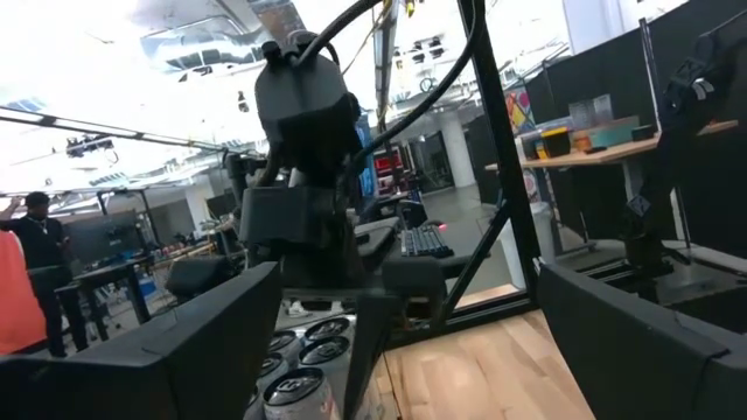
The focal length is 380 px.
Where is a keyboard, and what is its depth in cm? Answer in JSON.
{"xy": [424, 244], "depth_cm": 123.8}
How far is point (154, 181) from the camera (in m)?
4.82
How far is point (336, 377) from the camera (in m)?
0.35
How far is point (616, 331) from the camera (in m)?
0.08
